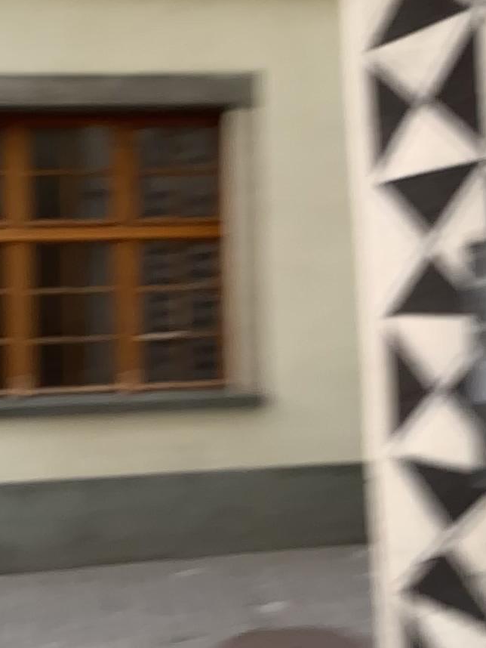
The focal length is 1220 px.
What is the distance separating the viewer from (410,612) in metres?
2.28

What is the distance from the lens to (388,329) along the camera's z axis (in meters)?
2.30

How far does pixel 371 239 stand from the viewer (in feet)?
7.94

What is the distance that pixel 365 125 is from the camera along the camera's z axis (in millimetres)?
2339

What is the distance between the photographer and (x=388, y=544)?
2.32m

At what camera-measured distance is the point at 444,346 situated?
214 centimetres
